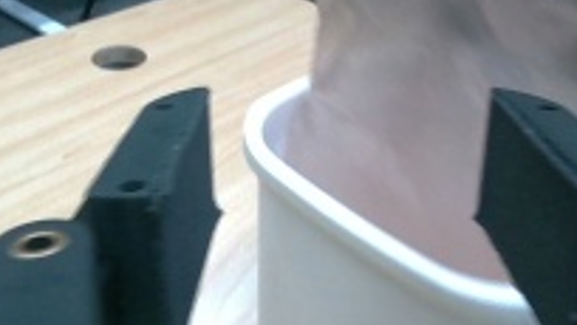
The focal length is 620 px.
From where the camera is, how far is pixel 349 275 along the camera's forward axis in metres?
0.195

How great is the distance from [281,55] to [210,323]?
32.7cm

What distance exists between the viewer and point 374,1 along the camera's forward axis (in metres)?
0.178

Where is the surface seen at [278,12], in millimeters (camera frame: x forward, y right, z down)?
(679, -11, -168)

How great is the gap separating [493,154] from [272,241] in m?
0.134

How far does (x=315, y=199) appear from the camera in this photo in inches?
7.40

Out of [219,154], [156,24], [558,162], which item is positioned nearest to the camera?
[558,162]

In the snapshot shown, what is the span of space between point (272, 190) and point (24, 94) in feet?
1.236

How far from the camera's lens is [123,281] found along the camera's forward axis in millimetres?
80

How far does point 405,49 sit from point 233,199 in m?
0.262

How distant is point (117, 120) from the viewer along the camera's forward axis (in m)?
0.489

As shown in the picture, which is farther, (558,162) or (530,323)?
(530,323)

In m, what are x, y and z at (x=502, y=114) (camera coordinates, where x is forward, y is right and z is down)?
(0.097, 0.034, -0.008)

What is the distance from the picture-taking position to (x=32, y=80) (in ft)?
1.725

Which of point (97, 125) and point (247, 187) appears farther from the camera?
point (97, 125)

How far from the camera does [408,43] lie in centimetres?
17.6

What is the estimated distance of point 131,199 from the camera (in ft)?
0.248
